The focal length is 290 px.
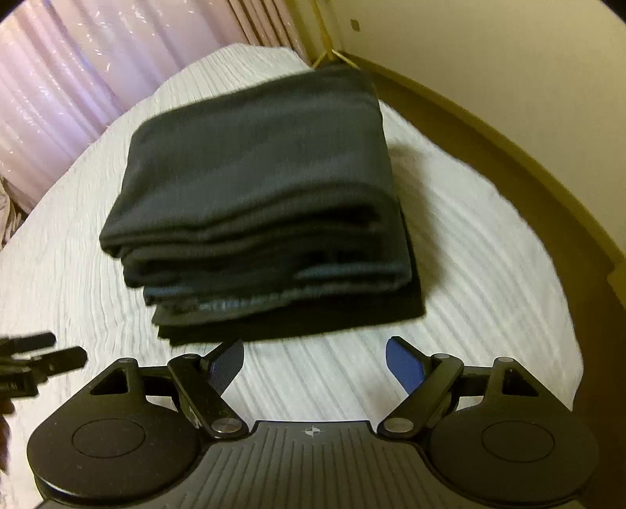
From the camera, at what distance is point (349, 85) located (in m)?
0.261

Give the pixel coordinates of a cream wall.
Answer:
(509,59)

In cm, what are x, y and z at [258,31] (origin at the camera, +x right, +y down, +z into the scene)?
(-23.1, -126.2, 114.3)

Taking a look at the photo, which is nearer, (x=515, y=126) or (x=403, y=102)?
(x=515, y=126)

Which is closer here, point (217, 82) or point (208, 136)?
point (208, 136)

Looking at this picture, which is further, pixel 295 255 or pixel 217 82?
pixel 217 82

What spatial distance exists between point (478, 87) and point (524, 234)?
39.49 inches

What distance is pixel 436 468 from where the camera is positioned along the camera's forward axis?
0.042 m

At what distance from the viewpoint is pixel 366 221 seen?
0.682ft

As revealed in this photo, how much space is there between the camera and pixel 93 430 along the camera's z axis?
4.5cm

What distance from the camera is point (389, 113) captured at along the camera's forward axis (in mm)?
453

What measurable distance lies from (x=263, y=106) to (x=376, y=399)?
0.322 meters

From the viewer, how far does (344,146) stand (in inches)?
8.26

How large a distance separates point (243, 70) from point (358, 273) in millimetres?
780

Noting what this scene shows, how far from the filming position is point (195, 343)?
36.9cm

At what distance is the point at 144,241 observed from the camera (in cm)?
25.0

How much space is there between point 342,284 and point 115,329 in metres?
0.427

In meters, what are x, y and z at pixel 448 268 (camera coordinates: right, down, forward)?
(0.170, 0.000, 0.306)
